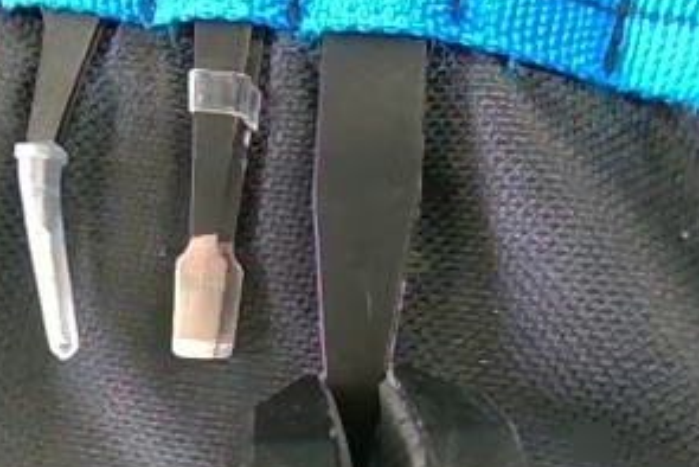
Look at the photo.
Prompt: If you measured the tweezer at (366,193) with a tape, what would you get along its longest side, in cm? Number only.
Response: 4.5

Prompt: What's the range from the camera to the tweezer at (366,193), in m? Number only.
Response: 0.103

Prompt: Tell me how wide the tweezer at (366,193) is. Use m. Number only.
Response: 0.010

